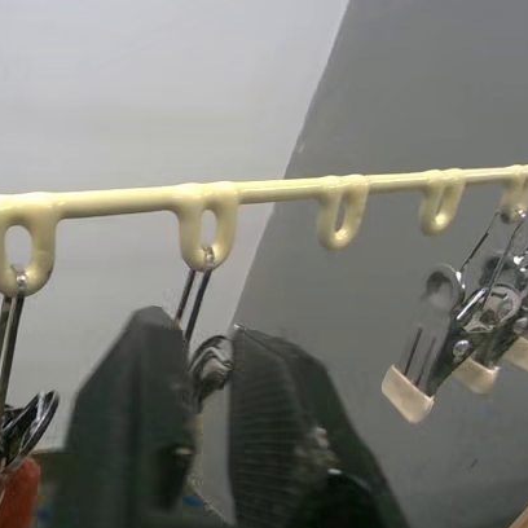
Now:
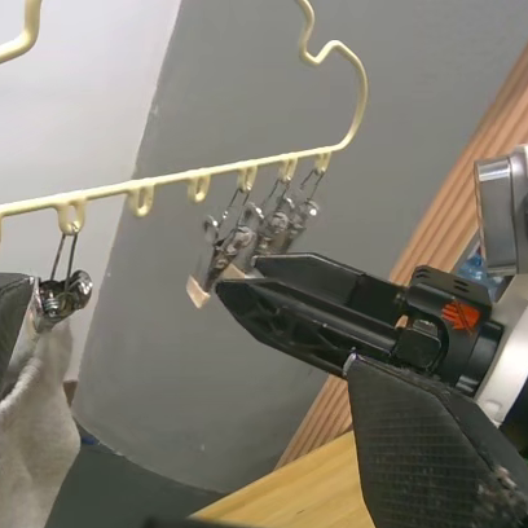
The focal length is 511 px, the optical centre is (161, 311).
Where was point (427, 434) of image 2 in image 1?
on the gripper
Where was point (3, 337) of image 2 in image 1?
on the gripper
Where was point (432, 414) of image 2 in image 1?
on the gripper
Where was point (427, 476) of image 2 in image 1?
on the gripper
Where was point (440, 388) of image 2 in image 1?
on the gripper
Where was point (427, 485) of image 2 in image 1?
on the gripper
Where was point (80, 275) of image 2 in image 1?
moved
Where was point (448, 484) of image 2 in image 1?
on the gripper
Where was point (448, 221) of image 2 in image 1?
out of view
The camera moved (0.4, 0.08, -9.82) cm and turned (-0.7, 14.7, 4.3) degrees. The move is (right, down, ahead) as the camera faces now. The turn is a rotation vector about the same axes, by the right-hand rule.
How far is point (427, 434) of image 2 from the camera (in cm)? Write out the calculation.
In image 1: it moves with the camera, so can't triangulate
Depth ≈ 7.7 cm
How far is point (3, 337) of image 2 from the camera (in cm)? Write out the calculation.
In image 1: it moves with the camera, so can't triangulate
Depth ≈ 8.2 cm
